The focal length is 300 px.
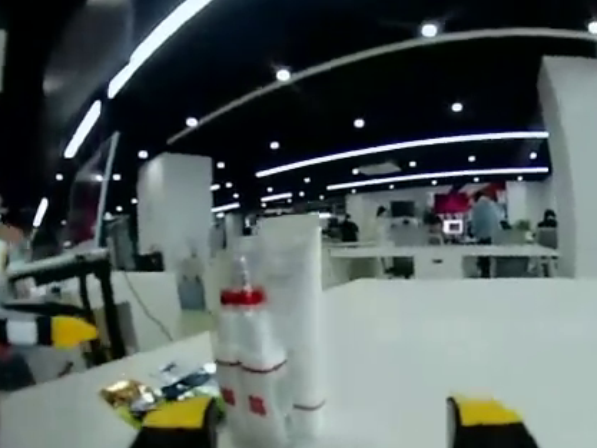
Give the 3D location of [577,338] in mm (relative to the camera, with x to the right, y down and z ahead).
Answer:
(438, 163, 291)

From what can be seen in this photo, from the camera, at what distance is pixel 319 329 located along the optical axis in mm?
217

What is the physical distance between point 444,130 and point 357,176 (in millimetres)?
1778

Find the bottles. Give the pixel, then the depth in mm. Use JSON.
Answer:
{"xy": [256, 372], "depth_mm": 188}

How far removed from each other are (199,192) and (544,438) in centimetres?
459.5

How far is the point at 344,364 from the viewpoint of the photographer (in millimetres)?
372

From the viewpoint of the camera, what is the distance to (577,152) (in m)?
1.535

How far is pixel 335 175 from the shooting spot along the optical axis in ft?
17.516

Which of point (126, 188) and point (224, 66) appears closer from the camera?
point (224, 66)

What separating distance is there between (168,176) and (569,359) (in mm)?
4459

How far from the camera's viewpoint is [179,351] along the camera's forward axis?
46.0 cm

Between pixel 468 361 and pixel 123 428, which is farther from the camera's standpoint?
pixel 468 361

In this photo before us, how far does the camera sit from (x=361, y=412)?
247 millimetres

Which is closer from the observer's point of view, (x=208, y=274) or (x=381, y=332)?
(x=381, y=332)

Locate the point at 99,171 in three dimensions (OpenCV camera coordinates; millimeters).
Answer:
(-440, -133, 551)

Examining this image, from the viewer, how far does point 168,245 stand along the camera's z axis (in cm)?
383.3

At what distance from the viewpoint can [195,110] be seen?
3.574 metres

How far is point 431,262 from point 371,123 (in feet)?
8.839
